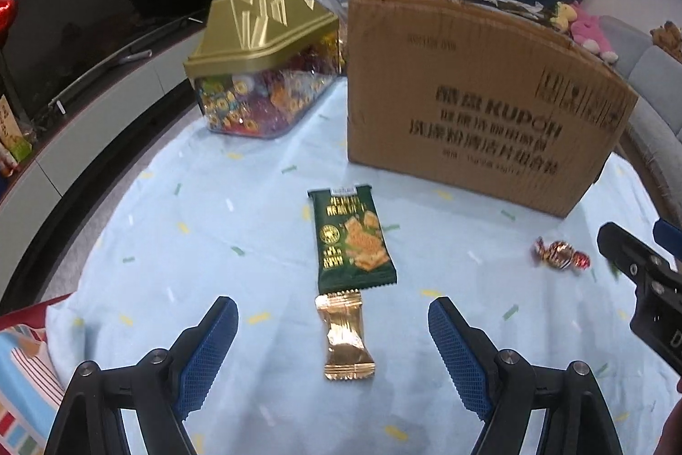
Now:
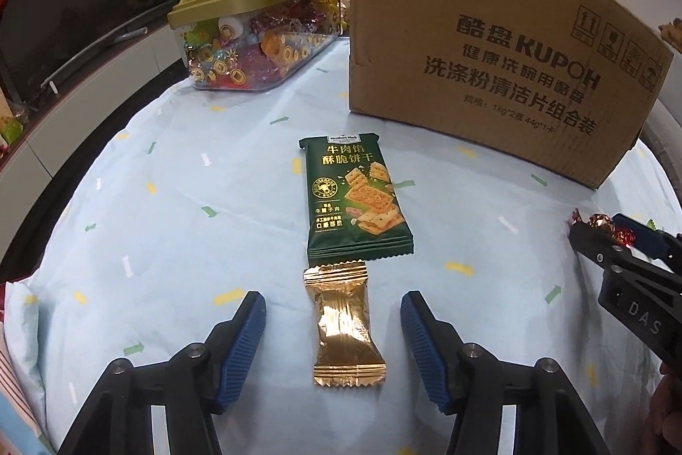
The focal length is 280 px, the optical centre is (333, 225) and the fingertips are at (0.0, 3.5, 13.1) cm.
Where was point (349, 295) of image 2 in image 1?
[348, 315]
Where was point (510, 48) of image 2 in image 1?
[481, 110]
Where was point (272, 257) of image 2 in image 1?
[290, 287]
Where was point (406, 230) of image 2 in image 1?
[391, 266]
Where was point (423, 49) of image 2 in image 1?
[408, 114]
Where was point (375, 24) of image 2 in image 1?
[367, 94]
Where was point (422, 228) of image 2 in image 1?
[404, 263]
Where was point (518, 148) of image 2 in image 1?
[490, 189]
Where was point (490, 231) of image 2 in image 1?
[459, 262]
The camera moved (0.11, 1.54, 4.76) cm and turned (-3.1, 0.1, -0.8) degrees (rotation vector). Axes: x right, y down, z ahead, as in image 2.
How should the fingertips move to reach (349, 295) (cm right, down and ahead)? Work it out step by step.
Match in image 1: (348, 315)
Lens distortion: small
With the camera's turn undone = (348, 315) rotated by (3.1, -0.1, 0.8) degrees = (346, 299)
Disparity in y = 299 - 295 = 4 px, too small to triangulate
Depth by eye: about 12.0 cm
Right of the camera = (x - centre x) * depth / focal length = (349 - 333) * 12.0 / 280 = 0.7 cm
Down from the camera = (y - centre y) * depth / focal length = (295 - 225) * 12.0 / 280 = 3.0 cm
Offset = (right, down, depth) - fingertips = (0.7, 3.0, 12.0) - (0.0, 3.5, 13.1) = (0.7, -0.5, -1.1) cm
Is that point where the fingertips would close? yes
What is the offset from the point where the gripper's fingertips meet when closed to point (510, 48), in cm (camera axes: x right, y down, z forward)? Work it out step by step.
Match in image 1: (481, 110)
Lens distortion: too large to triangulate
Depth by eye: about 11.6 cm
Right of the camera: about 10.6 cm
Down from the camera: about -10.5 cm
Offset = (right, down, depth) - fingertips = (10.6, -10.5, 11.6) - (0.0, 3.5, 13.1) = (10.6, -14.0, -1.5) cm
Is that point where the fingertips would close? no
